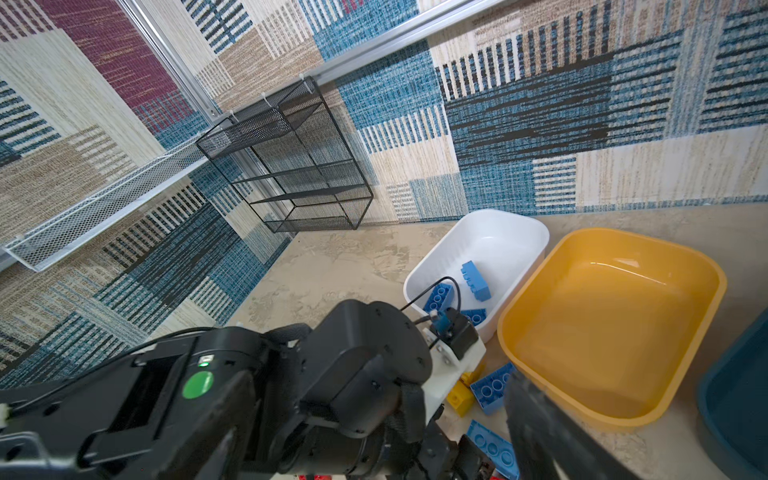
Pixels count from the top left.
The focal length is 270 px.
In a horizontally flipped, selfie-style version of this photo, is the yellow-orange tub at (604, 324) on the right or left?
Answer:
left
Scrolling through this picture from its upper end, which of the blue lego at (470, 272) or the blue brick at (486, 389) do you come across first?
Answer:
the blue lego
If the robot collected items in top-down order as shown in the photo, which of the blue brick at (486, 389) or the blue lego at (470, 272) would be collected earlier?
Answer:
the blue lego
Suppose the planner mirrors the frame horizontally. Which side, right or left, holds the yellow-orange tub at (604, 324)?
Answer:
left
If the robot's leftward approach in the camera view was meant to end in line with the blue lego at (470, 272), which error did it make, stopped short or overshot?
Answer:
overshot
